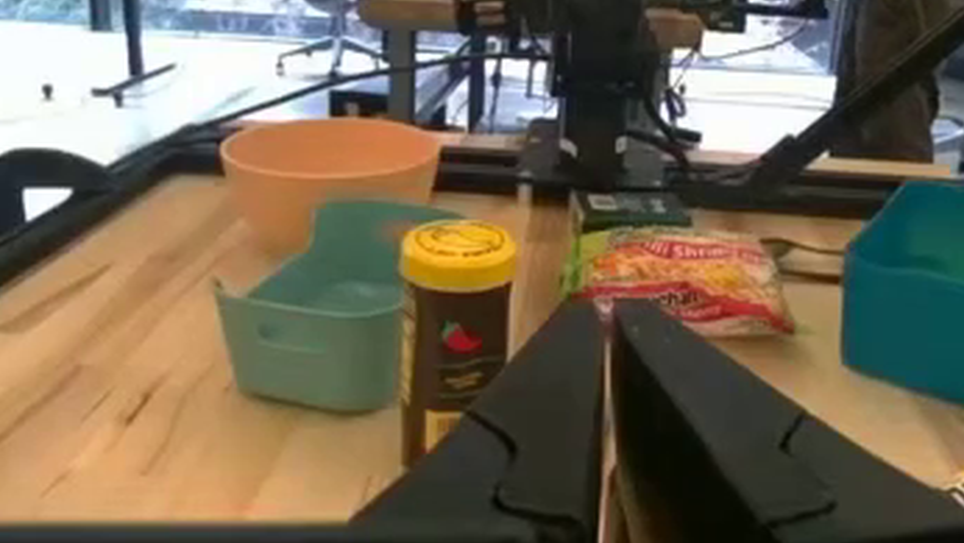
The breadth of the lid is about 4.6 cm.
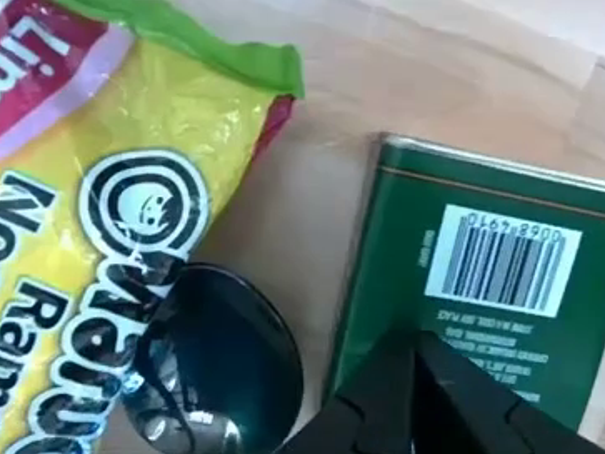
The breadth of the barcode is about 1.8 cm.
